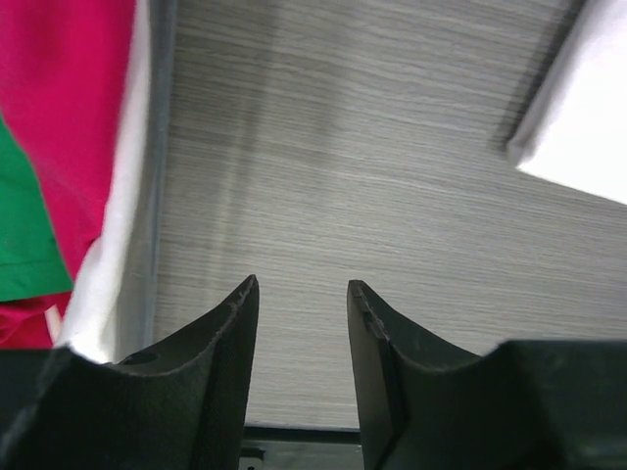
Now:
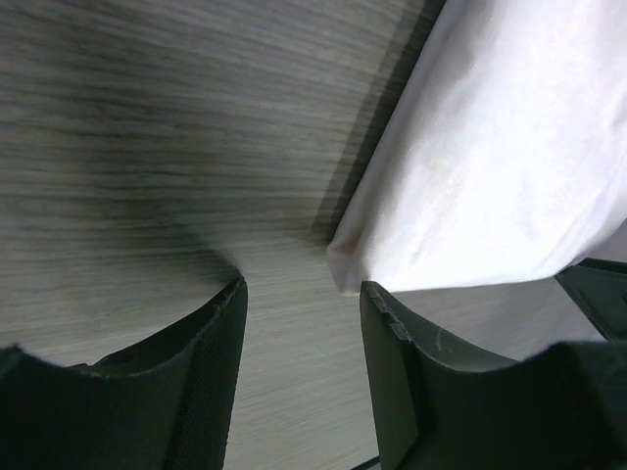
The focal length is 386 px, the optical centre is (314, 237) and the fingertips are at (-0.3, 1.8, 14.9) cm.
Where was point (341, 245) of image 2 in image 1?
[519, 140]
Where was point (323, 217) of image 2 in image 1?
[509, 118]
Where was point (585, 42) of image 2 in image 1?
out of view
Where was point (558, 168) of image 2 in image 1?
out of view
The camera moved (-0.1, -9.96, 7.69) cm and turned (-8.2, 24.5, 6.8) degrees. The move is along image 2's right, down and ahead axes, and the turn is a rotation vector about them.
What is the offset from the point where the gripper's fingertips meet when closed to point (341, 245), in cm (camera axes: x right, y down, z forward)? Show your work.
Match in image 1: (519, 140)
Lens distortion: small
With the camera's turn undone = (519, 140) rotated by (8.2, -24.5, -6.8) degrees = (328, 80)
Shift in y = 80 − 245 = -165 px
Pixels from centre = 80 − 237 = -157 px
Depth = (focal length × move down − pixels from centre × move ahead) ÷ shift = (386 × (-9.96) − (-157) × 7.69) ÷ (-165) = (-3844.56 − (-1207.33)) ÷ (-165) = -2637.23 ÷ (-165) = 16.0 cm
Right of the camera = (x − centre x) × depth ÷ focal length = (341 − 314) × 16.0 ÷ 386 = 1.1 cm
Down from the camera = (y − centre y) × depth ÷ focal length = (245 − 237) × 16.0 ÷ 386 = 0.3 cm
From the fingertips = (right, down, depth) − fingertips = (1.1, 0.3, 16.0) − (-0.3, 1.8, 14.9) = (1.4, -1.5, 1.1) cm
If I closed now, would that point be between the fingertips? no
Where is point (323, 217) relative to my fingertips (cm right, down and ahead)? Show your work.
Match in image 1: (509, 118)
Lens distortion: small
With the camera's turn undone = (509, 118) rotated by (8.2, -24.5, -6.8) degrees = (318, 58)
Shift in y = 58 − 217 = -159 px
Pixels from centre = 58 − 237 = -179 px
Depth = (focal length × move down − pixels from centre × move ahead) ÷ shift = (386 × (-9.96) − (-179) × 7.69) ÷ (-159) = (-3844.56 − (-1376.51)) ÷ (-159) = -2468.05 ÷ (-159) = 15.5 cm
Right of the camera = (x − centre x) × depth ÷ focal length = (323 − 314) × 15.5 ÷ 386 = 0.4 cm
Down from the camera = (y − centre y) × depth ÷ focal length = (217 − 237) × 15.5 ÷ 386 = -0.8 cm
From the fingertips = (right, down, depth) − fingertips = (0.4, -0.8, 15.5) − (-0.3, 1.8, 14.9) = (0.7, -2.6, 0.6) cm
If I closed now, would that point be between the fingertips? no
